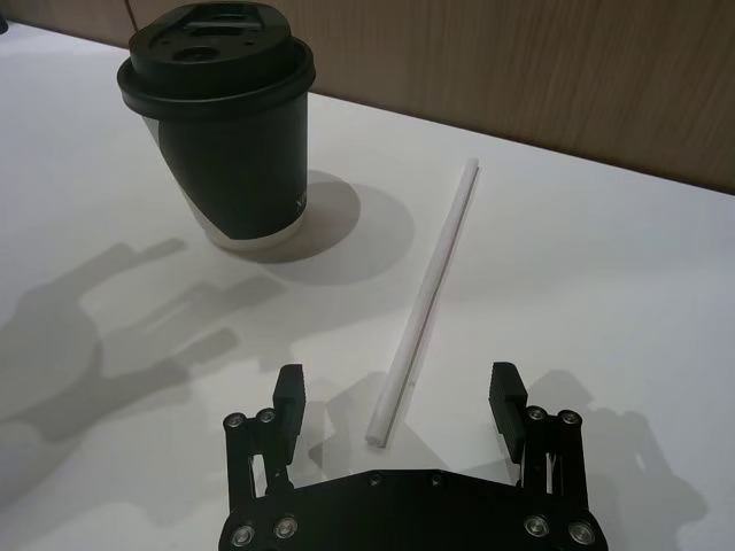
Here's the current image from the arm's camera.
How much farther than the spot at 625,390 is the spot at 8,158 from the camera? Roughly is fine. Tell me briefly.
14 cm more distance.
what's the gap in depth from the spot at 202,474 to the spot at 419,129
Roughly is fine. Tell me briefly.
The spot at 419,129 is 19 cm farther back.
Not the pixel distance, the real one: how far is the cup at 229,137 from the spot at 8,158? Roughly is fine. Tell me briefly.
That's roughly 25 cm.
What's the distance to the cup at 229,137 from the camera position? Roughly is fine. Tell me briefly.
20 cm or so.
